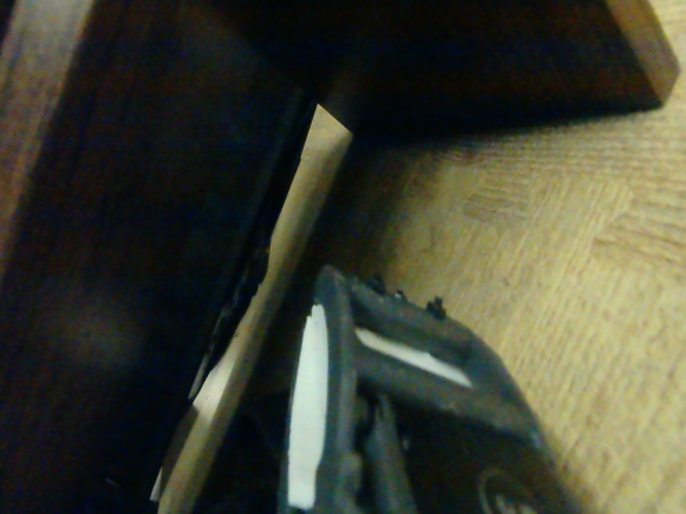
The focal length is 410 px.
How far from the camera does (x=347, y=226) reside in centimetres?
26.4

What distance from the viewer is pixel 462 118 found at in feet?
0.585

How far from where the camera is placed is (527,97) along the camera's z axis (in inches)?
5.35

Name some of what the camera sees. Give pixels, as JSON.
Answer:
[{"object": "rack", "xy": [99, 258]}]

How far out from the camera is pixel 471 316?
137 mm

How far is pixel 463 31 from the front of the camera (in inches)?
4.62

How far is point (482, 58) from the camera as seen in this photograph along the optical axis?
127 mm

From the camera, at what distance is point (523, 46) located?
4.40 inches

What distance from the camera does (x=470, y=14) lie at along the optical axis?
0.357 feet
